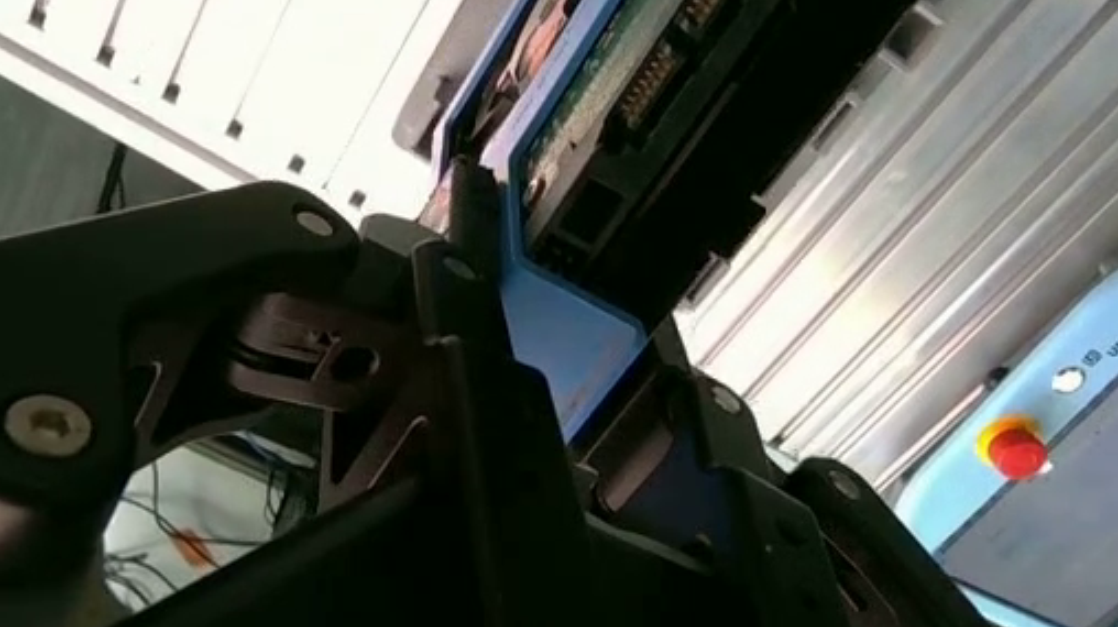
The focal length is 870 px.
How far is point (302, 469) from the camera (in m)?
1.39
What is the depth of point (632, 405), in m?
0.13
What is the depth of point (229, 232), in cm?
9.9
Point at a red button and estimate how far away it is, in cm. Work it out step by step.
Location: (1020, 456)
Edge pixels: (998, 434), (1038, 474)
Size in the image = sqrt((1038 - 998)^2 + (474 - 434)^2) = 57 px
Actual size ≈ 3.1 cm
Distance = focal length * actual size / size in the image = 870 * 3.1 / 57 = 47.3 cm
